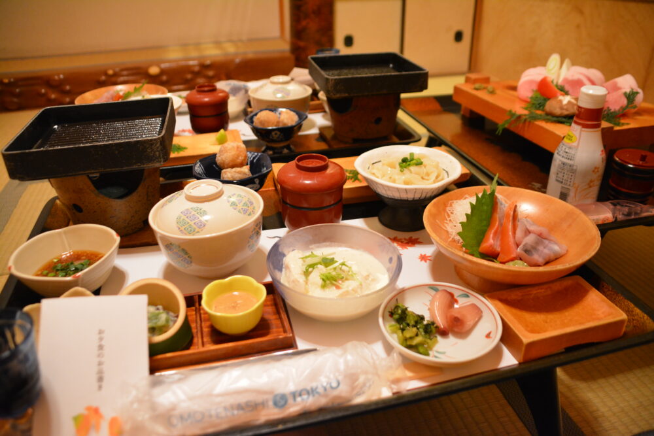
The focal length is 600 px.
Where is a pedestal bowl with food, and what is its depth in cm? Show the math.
Position in the image: (509, 235)
Edge pixels: (424, 226), (598, 246)
Apparent size = √((598 − 424)² + (246 − 226)²) = 175 px
Real size ≈ 19.8 cm
Distance from the camera = focal length × real size / apparent size = 600 × 19.8 / 175 = 67.9 cm
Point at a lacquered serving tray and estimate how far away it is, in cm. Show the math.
Position in the image: (228, 344)
Edge pixels: (150, 359), (290, 321)
Apparent size = √((290 − 150)² + (359 − 321)²) = 145 px
Real size ≈ 14.7 cm
Distance from the camera = focal length × real size / apparent size = 600 × 14.7 / 145 = 60.8 cm
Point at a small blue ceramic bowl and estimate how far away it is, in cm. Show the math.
Position in the image: (331, 242)
Edge pixels: (268, 268), (400, 268)
Apparent size = 400 − 268 = 132 px
Real size ≈ 14.7 cm
Distance from the camera = focal length × real size / apparent size = 600 × 14.7 / 132 = 66.8 cm
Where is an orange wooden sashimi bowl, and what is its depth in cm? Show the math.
Position in the image: (532, 210)
Edge pixels: (430, 236), (600, 238)
Apparent size = √((600 − 430)² + (238 − 236)²) = 170 px
Real size ≈ 19.1 cm
Distance from the camera = focal length × real size / apparent size = 600 × 19.1 / 170 = 67.4 cm
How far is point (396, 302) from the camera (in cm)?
63.8
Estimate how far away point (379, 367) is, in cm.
56.2
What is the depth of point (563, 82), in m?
1.080
